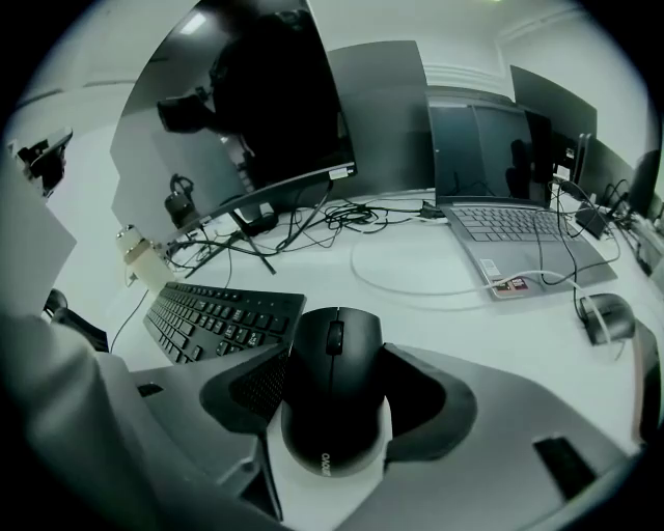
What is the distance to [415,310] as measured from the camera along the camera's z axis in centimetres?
14.0

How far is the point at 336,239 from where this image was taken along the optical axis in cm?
27.7

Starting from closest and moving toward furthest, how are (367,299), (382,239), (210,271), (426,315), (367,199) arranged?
(426,315), (367,299), (382,239), (210,271), (367,199)

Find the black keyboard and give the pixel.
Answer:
[223, 316]

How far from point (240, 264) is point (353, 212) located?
0.901 feet

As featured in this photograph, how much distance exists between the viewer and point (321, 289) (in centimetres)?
19.2

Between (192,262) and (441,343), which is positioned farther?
(192,262)

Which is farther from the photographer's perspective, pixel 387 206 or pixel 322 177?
pixel 387 206

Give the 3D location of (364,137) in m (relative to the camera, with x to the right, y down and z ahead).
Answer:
(0.068, -0.303, 0.305)

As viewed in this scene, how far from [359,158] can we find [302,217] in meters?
0.214

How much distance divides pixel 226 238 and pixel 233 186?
0.307 m

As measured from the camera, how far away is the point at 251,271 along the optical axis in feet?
0.876

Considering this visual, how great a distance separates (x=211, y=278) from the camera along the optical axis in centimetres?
29.5

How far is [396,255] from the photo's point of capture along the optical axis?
20.6 centimetres

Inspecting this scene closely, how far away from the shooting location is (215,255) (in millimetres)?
376

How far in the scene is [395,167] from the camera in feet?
1.112

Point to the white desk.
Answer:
(436,310)

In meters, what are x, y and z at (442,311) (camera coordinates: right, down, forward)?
(0.102, 0.043, 0.130)

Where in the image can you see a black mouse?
[329, 403]

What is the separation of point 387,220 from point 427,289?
0.581 feet
